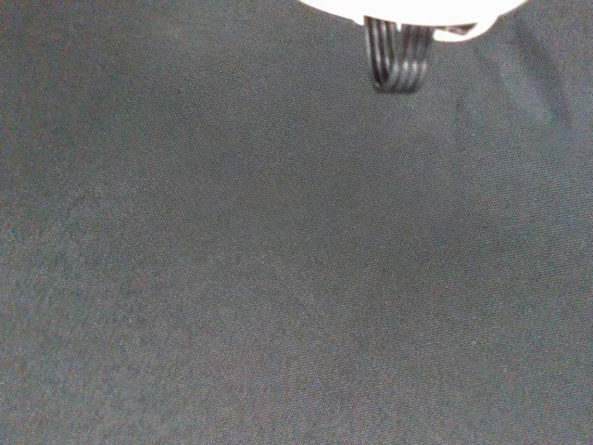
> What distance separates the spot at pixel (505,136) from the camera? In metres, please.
The camera is 0.204 m from the spot at pixel (505,136).
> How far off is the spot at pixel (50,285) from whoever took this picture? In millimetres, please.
About 194 mm.
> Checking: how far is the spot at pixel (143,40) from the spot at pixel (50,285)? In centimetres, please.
Just about 9.0 cm.
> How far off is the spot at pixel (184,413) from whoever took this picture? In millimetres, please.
195 mm, roughly.
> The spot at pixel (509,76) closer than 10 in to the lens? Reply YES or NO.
YES.
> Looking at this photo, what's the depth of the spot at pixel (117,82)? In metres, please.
Its depth is about 0.197 m.
